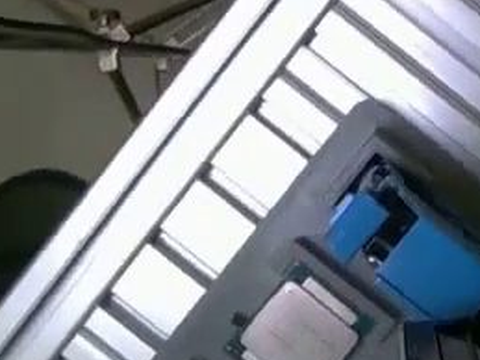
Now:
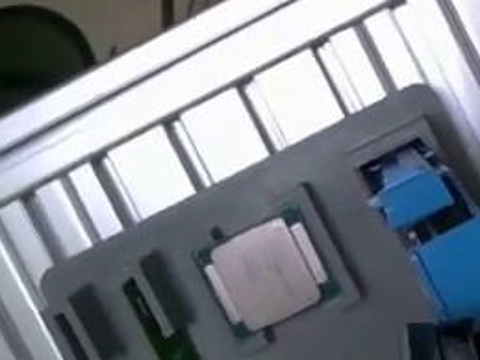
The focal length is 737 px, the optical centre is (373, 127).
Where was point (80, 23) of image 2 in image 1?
[73, 169]
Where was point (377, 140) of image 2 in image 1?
[343, 172]
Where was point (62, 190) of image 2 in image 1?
[85, 342]
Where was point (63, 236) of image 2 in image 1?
out of view
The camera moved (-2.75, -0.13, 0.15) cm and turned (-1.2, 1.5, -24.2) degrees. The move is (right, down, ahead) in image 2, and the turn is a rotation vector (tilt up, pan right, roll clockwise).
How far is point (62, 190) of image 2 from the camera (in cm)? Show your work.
Match in image 1: (85, 342)
Lens distortion: small
With the camera's turn undone = (85, 342) rotated by (1.2, -1.5, 24.2) degrees = (4, 187)
Parallax in x = 4 - 62 = -58 px
Pixels from centre = 4 - 373 = -369 px
Depth = (focal length * move right - pixels from centre * move ahead) / parallax = (737 * (-2.75) - (-369) * 0.15) / (-58) = (-2026.75 - (-55.35)) / (-58) = -1971.4 / (-58) = 34.0 cm
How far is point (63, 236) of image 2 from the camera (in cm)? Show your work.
Match in image 1: out of view, so can't triangulate
Depth ≈ 34.4 cm
